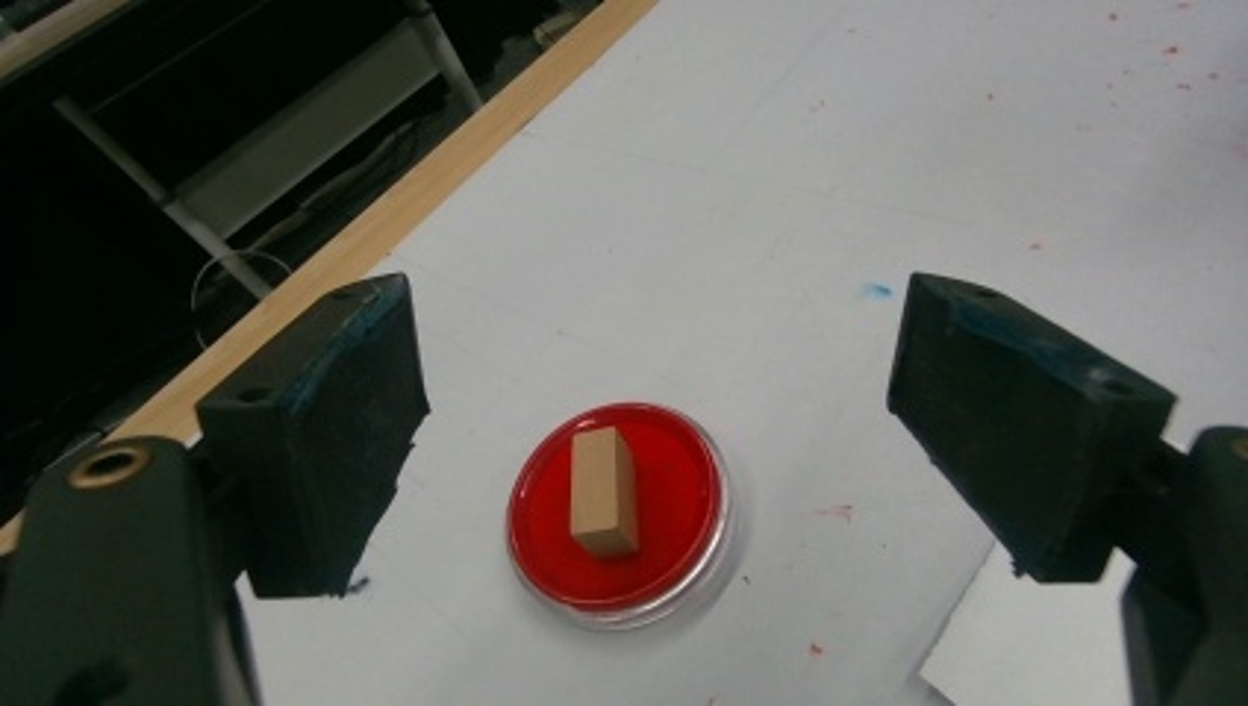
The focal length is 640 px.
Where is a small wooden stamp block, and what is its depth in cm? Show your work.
Location: (604, 492)
Opposite edges: (604, 428), (604, 557)
Apparent size = 557 - 428 = 129 px
Physical size ≈ 4.0 cm
Distance from the camera = focal length · physical size / apparent size = 640 · 4.0 / 129 = 19.8 cm
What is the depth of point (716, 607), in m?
0.199
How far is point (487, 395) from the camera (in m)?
0.286
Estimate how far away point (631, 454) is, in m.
0.228
